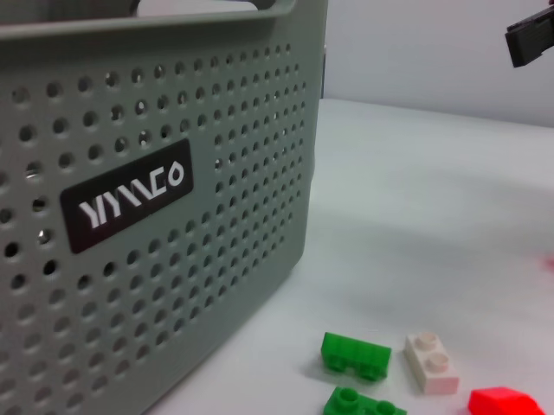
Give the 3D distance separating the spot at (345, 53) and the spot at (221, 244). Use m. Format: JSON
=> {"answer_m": 0.634}
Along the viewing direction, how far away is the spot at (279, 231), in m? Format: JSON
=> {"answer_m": 0.285}
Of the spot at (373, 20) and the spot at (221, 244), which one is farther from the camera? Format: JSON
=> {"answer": "spot at (373, 20)"}
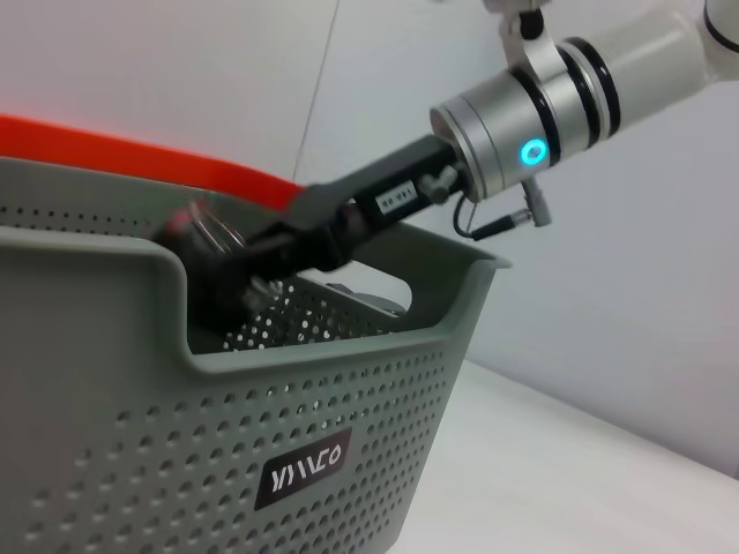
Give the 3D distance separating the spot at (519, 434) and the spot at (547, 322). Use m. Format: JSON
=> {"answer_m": 0.222}
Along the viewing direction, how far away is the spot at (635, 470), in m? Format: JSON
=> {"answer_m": 0.713}
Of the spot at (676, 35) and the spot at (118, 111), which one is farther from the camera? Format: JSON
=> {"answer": "spot at (118, 111)"}
